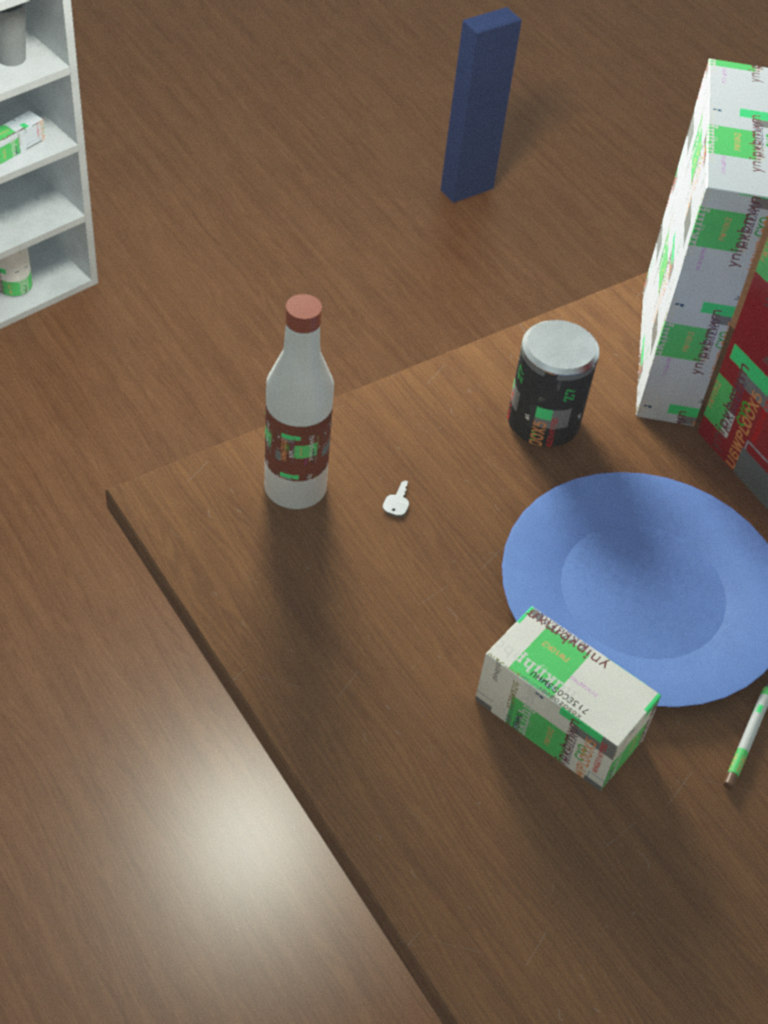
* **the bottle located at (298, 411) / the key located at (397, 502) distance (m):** 0.16
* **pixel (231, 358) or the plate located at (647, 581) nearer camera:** plate located at (647, 581)
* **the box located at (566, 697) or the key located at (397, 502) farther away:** key
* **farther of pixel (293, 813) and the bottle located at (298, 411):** pixel (293, 813)
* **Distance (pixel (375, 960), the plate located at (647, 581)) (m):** 0.94
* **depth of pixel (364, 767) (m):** 1.22
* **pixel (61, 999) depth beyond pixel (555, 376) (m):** 0.62
